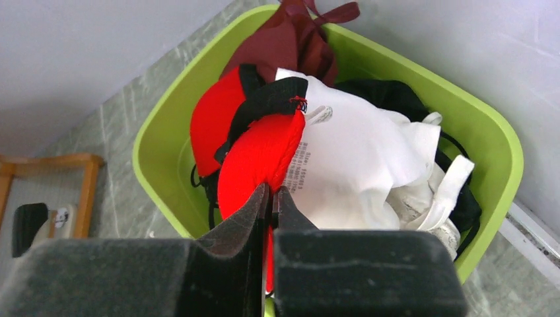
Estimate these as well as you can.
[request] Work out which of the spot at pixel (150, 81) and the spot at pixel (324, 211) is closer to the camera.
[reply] spot at pixel (324, 211)
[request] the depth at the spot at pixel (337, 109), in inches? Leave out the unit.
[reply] 8.8
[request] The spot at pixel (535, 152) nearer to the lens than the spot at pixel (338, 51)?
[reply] Yes
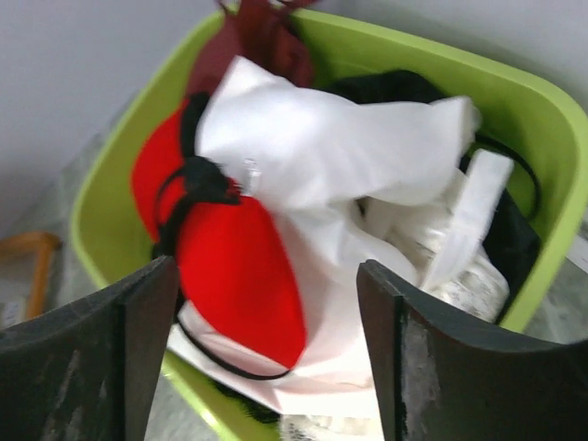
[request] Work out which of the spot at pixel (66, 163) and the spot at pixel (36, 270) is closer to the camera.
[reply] spot at pixel (36, 270)
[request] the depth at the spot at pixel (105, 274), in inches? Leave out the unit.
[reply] 12.8
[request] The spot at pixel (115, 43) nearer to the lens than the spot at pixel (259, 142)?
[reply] No
